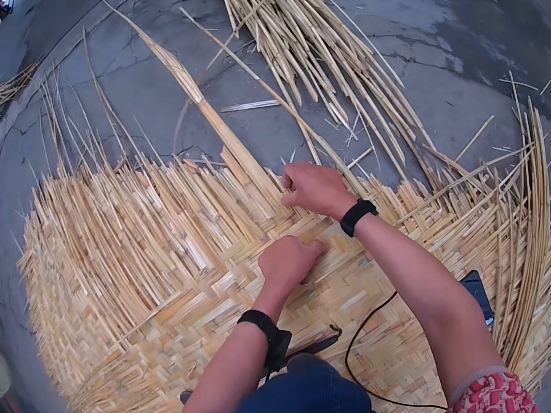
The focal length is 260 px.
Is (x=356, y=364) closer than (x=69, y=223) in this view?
Yes

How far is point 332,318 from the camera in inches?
18.78

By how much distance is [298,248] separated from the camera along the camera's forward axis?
428 mm

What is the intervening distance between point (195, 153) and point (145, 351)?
0.517m

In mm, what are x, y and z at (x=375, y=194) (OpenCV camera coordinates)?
(186, -25, 458)

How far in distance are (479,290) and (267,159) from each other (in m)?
0.545

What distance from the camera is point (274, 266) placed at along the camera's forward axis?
1.404ft

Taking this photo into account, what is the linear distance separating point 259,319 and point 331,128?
1.242 ft

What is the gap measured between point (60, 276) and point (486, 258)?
1190mm

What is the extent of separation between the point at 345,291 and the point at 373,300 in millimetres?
63

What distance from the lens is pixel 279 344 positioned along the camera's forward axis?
342 millimetres

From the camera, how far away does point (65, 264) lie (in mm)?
601

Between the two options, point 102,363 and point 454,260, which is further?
point 102,363

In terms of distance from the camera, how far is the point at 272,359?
1.083 ft

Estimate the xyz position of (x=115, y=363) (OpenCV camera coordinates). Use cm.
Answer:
(-49.1, 45.5, 56.0)

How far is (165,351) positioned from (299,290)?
0.374 m

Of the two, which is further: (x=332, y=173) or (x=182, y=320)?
(x=182, y=320)

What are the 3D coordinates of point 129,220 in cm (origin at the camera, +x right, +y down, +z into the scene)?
(-34.4, 2.6, 53.9)

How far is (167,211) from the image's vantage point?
20.73 inches

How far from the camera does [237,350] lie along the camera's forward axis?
28.8 centimetres

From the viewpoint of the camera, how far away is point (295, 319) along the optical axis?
483 mm
